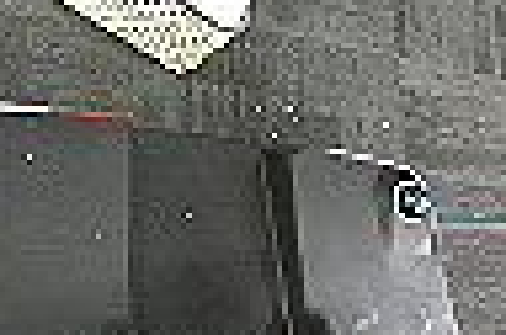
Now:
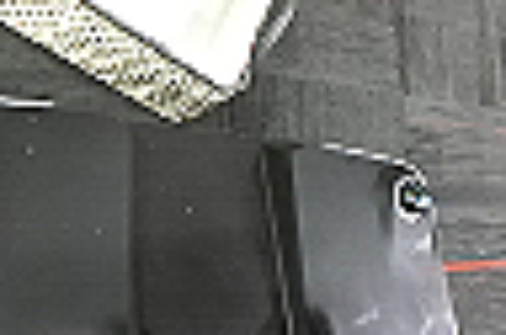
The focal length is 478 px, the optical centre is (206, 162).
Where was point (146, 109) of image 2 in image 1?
[146, 55]
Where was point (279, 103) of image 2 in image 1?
[279, 60]
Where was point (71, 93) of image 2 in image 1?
[74, 40]
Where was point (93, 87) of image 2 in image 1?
[95, 34]
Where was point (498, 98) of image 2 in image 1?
[492, 66]
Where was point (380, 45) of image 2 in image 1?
[377, 9]
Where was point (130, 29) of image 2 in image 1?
out of view
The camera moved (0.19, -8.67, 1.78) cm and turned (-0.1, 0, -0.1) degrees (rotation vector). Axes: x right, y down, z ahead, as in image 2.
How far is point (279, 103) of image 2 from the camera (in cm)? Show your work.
Match in image 1: (279, 60)
Lens distortion: small
With the camera's turn undone = (279, 60) rotated by (0.1, 0, 0.1) degrees = (279, 59)
Parallax in y = 59 - 103 = -44 px
Pixels from centre = 59 - 162 = -103 px
Depth = (focal length * move down - pixels from centre * move ahead) / parallax = (478 * (-8.67) - (-103) * 1.78) / (-44) = (-4144.26 - (-183.34)) / (-44) = -3960.92 / (-44) = 90.0 cm
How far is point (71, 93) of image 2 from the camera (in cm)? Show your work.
Match in image 1: (74, 40)
Lens distortion: small
With the camera's turn undone = (74, 40) rotated by (0.1, 0, 0.1) degrees = (74, 39)
Parallax in y = 39 - 93 = -54 px
Pixels from centre = 39 - 162 = -123 px
Depth = (focal length * move down - pixels from centre * move ahead) / parallax = (478 * (-8.67) - (-123) * 1.78) / (-54) = (-4144.26 - (-218.94)) / (-54) = -3925.32 / (-54) = 72.7 cm
